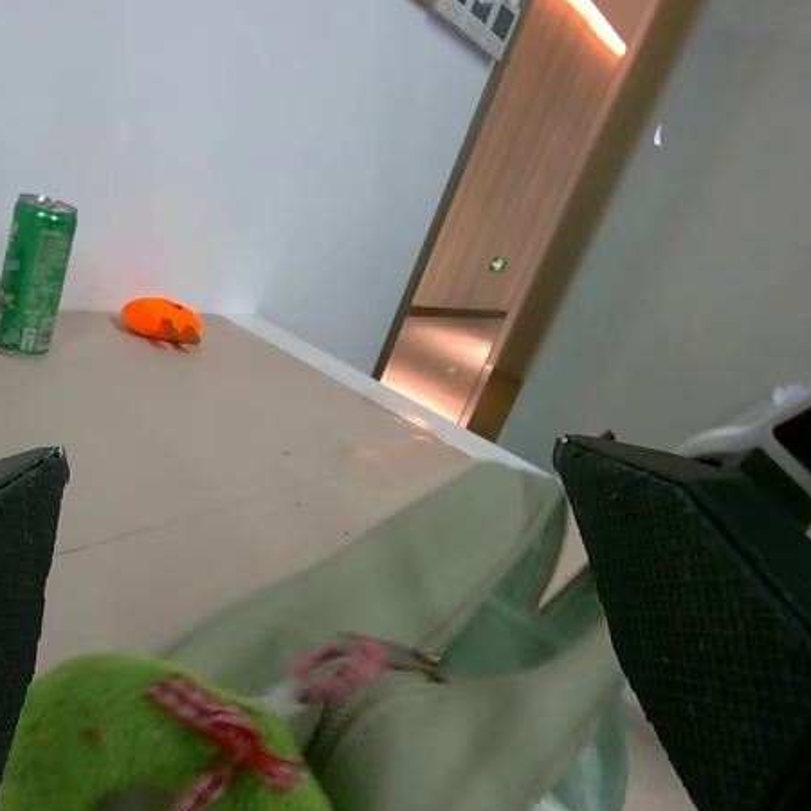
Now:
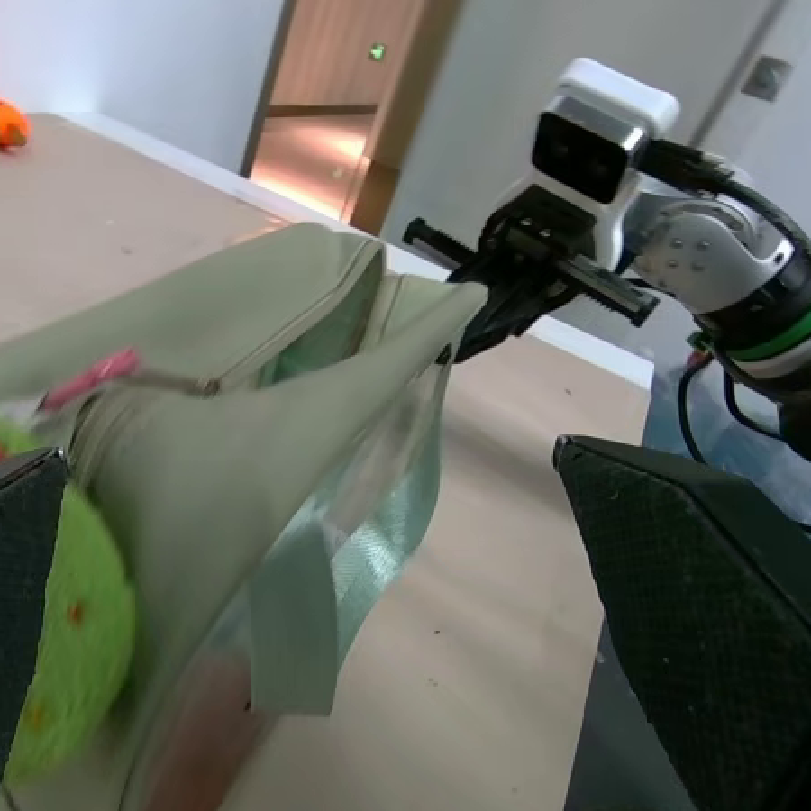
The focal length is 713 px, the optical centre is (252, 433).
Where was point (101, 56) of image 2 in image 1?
[267, 269]
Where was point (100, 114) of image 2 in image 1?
[259, 316]
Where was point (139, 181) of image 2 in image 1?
[293, 383]
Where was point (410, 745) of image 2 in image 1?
out of view
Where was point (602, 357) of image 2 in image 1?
hidden
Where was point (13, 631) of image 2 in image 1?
on the gripper
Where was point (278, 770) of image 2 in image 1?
out of view
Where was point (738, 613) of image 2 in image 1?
on the gripper
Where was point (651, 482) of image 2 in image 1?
on the gripper
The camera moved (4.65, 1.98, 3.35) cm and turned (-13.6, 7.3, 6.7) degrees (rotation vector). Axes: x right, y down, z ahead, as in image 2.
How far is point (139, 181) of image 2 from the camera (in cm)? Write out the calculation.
Match in image 1: (293, 383)
Lens distortion: small
With the camera's turn undone = (293, 383) rotated by (13.6, -7.3, -6.7) degrees = (185, 207)
Parallax in x = 185 - 139 = 46 px
Pixels from centre = 185 - 252 = -67 px
Depth = (focal length × move right - pixels from centre × move ahead) / parallax = (713 × 4.65 - (-67) × 3.35) / 46 = (3315.45 - (-224.45)) / 46 = 3539.9 / 46 = 77.0 cm
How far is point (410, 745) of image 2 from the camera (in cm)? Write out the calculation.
Match in image 1: out of view, so can't triangulate
Depth by eye ≈ 27.2 cm
